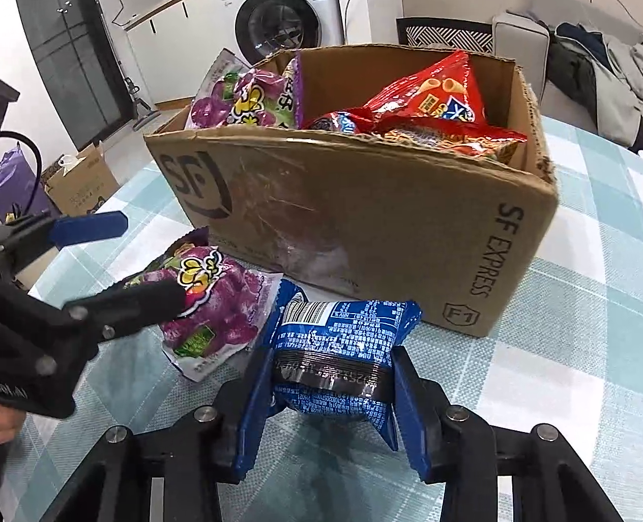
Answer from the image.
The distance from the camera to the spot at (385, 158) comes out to 4.1in.
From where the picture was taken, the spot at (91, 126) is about 83.1in away.
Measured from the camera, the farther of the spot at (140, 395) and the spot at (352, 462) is the spot at (140, 395).
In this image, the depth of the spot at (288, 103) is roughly 7.6in.
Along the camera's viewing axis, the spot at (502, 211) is 3.8in out.
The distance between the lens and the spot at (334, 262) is 6.7in.
